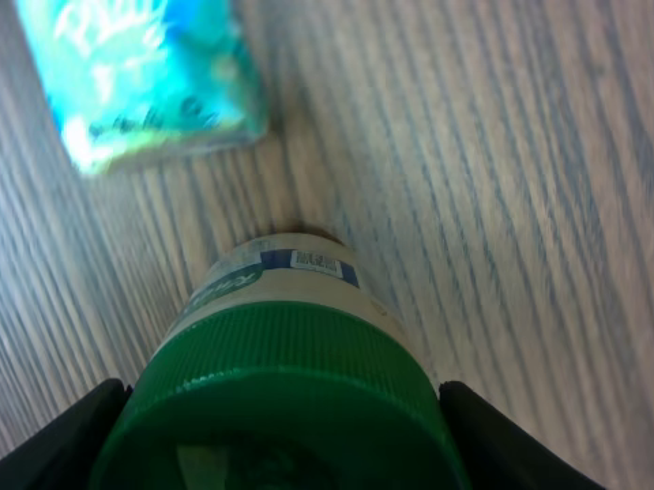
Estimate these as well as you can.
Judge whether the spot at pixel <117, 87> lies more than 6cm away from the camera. yes
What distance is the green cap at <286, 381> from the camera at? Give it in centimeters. 6.3
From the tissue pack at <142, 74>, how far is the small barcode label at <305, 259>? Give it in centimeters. 5.9
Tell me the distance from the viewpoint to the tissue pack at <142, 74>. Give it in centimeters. 10.1
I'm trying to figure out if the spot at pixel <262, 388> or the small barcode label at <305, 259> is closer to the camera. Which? spot at pixel <262, 388>
